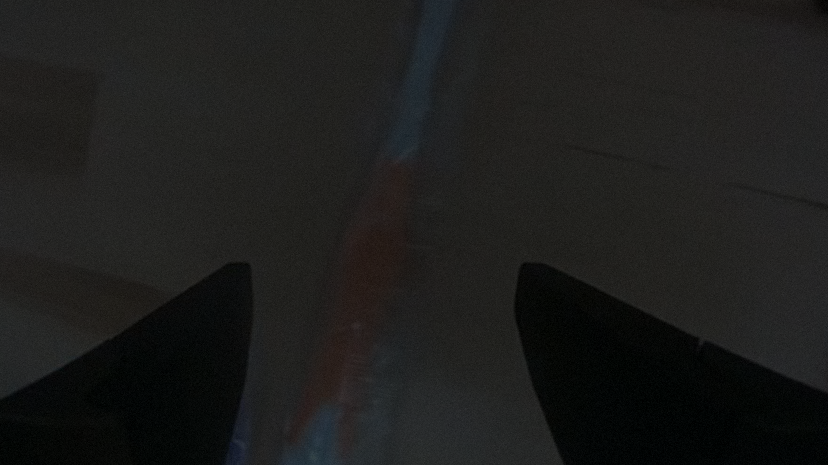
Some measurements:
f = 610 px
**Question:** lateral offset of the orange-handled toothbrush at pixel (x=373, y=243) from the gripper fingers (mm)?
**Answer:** left 3

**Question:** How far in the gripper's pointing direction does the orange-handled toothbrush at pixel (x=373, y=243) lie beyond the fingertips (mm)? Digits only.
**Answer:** 14

